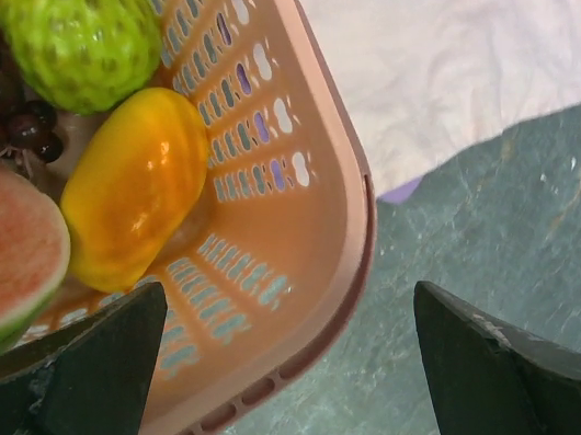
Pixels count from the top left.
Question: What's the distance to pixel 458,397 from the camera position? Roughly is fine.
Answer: 11 centimetres

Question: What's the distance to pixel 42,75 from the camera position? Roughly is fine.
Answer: 21 centimetres

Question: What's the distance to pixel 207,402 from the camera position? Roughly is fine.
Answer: 13 centimetres

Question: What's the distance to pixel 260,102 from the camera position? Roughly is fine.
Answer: 18 centimetres

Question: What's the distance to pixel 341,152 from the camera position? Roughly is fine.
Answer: 14 centimetres

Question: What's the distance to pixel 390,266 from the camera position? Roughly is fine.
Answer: 36 centimetres

